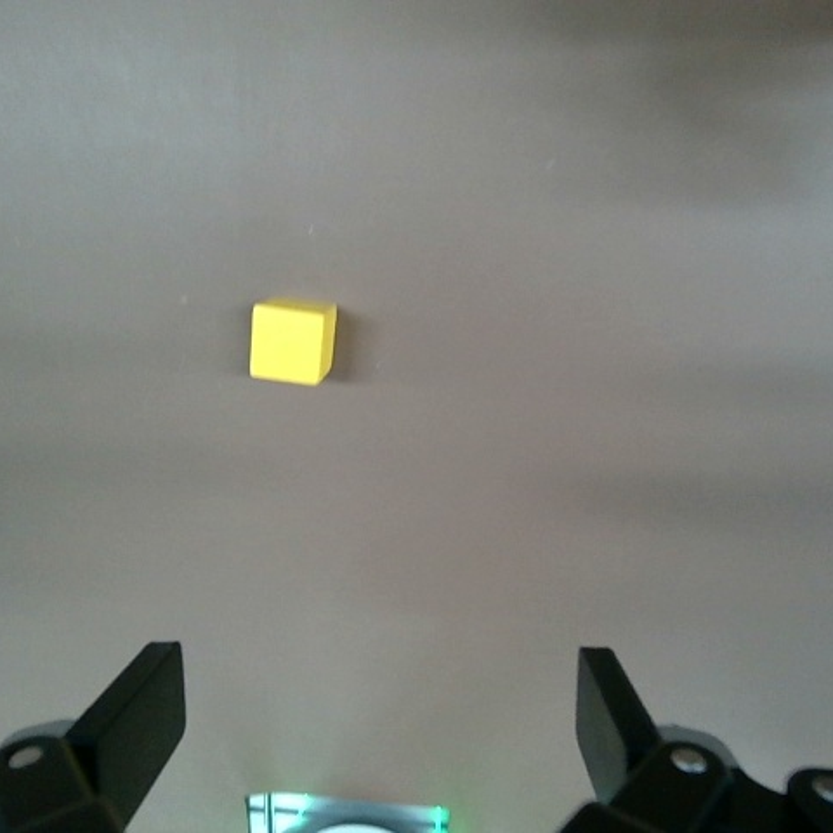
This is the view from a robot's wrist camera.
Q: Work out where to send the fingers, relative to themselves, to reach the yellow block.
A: 0.08 meters left / 0.09 meters up / 0.30 meters forward
